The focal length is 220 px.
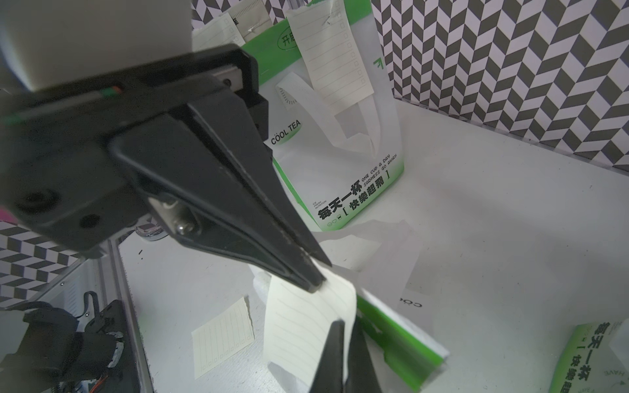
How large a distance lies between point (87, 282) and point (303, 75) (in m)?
0.61

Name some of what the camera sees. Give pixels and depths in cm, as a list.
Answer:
- lined receipt (333,58): 25.0 cm

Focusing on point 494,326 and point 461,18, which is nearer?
point 494,326

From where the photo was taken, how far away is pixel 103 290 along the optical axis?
450 mm

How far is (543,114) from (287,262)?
465 mm

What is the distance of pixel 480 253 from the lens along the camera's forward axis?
0.32 meters

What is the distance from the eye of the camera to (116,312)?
412mm

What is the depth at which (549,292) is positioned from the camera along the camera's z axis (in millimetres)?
277

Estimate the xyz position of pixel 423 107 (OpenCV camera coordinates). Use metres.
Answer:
(0.219, -0.210, 0.509)

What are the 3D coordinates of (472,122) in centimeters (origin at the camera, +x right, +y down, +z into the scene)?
(28.6, -15.4, 43.9)

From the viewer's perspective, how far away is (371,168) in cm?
34.9

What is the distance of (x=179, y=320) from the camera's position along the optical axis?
15.12 inches

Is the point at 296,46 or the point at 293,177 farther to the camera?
the point at 293,177

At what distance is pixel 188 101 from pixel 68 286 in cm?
68.3

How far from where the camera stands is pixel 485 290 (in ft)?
0.97

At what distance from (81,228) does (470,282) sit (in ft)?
1.23

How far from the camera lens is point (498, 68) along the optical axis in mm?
353

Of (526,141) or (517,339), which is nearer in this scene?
(517,339)
